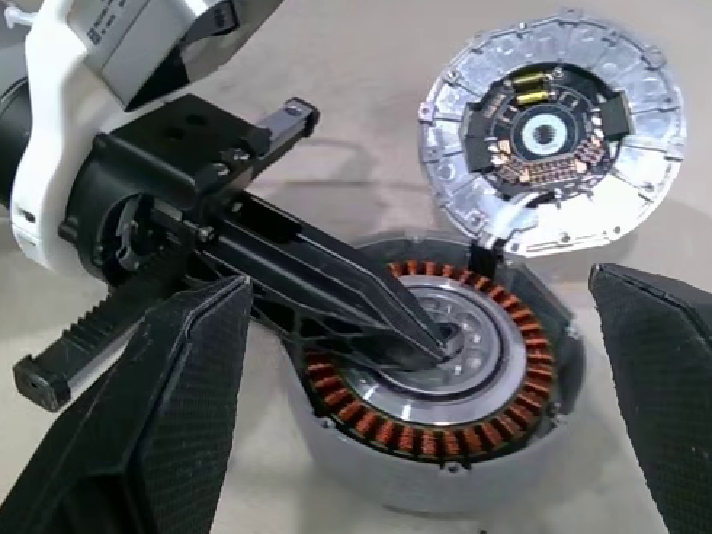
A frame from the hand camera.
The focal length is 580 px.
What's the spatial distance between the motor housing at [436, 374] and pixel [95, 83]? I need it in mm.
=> 115 millimeters.
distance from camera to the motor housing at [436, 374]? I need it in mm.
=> 165 millimeters.
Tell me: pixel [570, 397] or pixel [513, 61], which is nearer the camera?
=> Pixel [570, 397].
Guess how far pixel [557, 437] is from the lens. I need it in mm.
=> 146 millimeters.
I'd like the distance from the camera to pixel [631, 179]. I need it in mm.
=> 192 millimeters.
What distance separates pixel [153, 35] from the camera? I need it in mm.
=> 120 millimeters.
